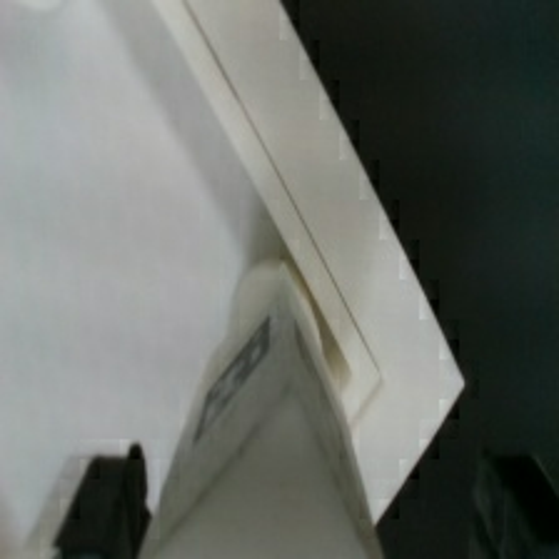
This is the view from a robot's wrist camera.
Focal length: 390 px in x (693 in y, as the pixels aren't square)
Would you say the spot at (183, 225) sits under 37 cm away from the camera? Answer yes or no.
Yes
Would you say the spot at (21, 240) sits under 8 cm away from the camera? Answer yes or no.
No
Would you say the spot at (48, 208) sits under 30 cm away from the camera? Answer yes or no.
Yes
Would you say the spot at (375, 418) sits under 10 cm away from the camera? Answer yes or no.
No
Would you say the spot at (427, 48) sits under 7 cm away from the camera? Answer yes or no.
No
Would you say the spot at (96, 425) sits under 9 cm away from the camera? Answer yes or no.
No
